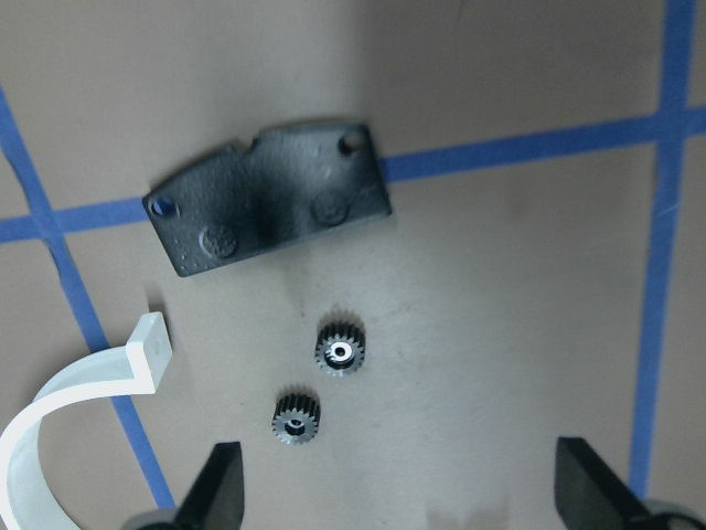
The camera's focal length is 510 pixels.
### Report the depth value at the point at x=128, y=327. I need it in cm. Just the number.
22.5

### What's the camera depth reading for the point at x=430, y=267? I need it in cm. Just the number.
21.0

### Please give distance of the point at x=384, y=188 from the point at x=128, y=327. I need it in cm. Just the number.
12.9

